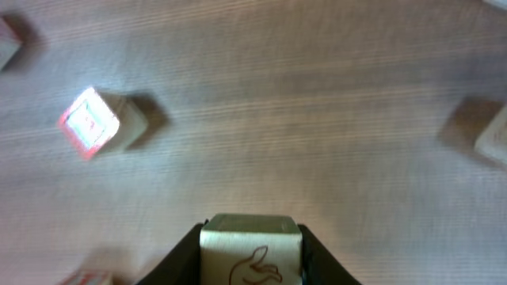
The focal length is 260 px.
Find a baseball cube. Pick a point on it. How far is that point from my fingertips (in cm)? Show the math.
Where the fingertips would meet: pixel (250, 236), depth ≈ 9.5 cm
Baseball cube: pixel (250, 244), depth ≈ 7.4 cm
Ahead = object depth − fingertip depth = 7.4 − 9.5 = -2.1 cm
Right of the fingertips ≈ 0.0 cm
Down from the fingertips ≈ -0.5 cm
Distance = √(ahead² + right² + down²) = √((-2.1)² + 0.0² + (-0.5)²) = 2.2 cm
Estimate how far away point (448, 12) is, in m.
0.14
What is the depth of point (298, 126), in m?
0.16
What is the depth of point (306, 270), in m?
0.07
